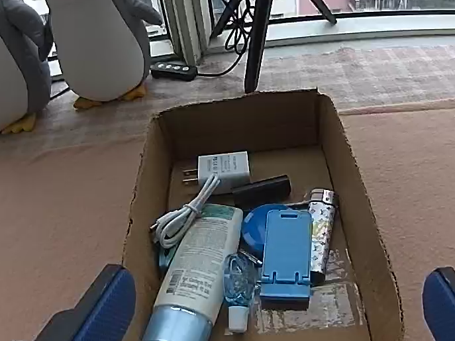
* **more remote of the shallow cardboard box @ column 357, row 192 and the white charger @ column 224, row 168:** the white charger
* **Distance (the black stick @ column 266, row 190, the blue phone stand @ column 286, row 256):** 76 mm
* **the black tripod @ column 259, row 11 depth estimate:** 470 mm
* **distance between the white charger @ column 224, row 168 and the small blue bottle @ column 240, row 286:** 130 mm
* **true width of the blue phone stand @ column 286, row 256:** 39 mm
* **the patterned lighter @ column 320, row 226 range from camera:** 354 mm
